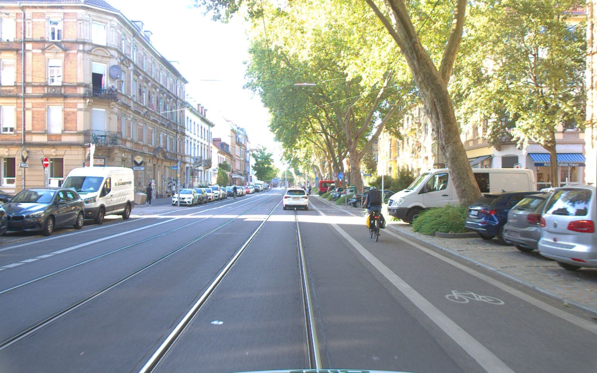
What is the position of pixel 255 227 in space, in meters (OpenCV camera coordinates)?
(-1.85, 1.61, 19.18)

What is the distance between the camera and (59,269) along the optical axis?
9.54 m

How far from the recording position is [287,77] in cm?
4065

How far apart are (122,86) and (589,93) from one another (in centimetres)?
3632

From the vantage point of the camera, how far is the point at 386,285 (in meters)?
8.39

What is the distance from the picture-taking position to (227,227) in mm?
19154

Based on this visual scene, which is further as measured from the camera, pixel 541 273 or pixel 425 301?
pixel 541 273

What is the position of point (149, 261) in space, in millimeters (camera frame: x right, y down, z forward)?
(-3206, 1561, 10475)

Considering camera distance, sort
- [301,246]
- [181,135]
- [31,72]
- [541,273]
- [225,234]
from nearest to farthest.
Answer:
[541,273] < [301,246] < [225,234] < [31,72] < [181,135]

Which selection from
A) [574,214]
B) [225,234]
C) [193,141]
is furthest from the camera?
[193,141]

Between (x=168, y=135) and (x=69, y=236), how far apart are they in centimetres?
4545

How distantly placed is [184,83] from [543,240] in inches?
2515

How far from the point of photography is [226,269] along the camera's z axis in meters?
9.65

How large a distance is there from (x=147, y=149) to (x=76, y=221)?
32774 millimetres

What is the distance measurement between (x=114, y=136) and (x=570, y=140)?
3761 centimetres

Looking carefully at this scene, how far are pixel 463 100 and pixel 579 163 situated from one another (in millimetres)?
13452

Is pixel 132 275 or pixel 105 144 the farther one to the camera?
pixel 105 144

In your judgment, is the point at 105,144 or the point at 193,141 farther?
the point at 193,141

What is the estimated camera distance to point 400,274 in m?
9.45

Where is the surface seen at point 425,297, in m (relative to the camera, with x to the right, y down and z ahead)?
(1.81, 1.62, 7.48)

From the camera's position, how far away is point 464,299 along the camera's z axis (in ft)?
24.2

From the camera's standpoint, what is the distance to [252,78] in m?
41.1

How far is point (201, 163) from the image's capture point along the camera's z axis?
77.0 meters
